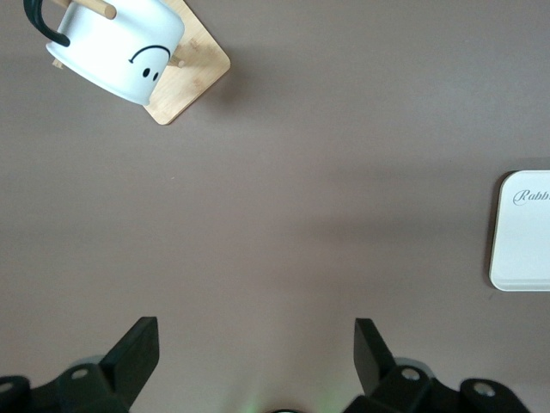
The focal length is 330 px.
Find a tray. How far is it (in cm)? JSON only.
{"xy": [524, 232], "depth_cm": 58.2}
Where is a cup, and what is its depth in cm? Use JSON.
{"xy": [116, 43], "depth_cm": 25.8}
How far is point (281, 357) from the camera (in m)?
0.656
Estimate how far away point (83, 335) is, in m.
0.659
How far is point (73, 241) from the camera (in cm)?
61.6
